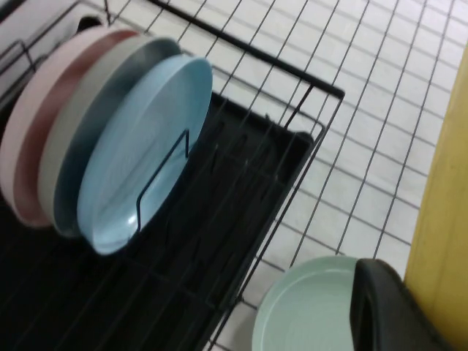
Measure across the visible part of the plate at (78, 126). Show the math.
Real size ≈ 13.9 cm
Edges: (46, 214), (145, 37)
Size in the image = √((145 - 46)² + (214 - 37)²) = 203 px
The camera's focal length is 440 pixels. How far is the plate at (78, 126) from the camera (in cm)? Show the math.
Depth = focal length × real size / size in the image = 440 × 13.9 / 203 = 30.1 cm
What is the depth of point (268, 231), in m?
0.473
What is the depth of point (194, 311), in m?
0.423
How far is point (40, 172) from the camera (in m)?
0.288
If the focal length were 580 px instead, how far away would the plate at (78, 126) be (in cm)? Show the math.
Depth = focal length × real size / size in the image = 580 × 13.9 / 203 = 39.7 cm
